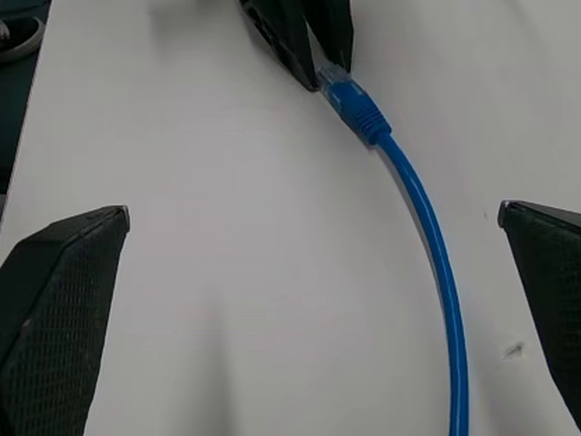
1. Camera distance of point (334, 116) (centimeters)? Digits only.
21.8
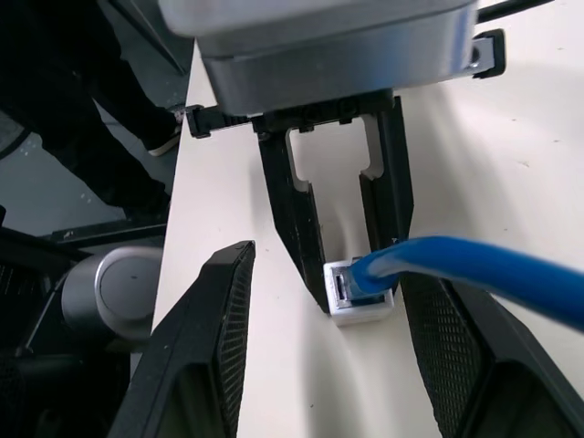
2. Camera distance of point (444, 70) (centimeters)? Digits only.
6.5
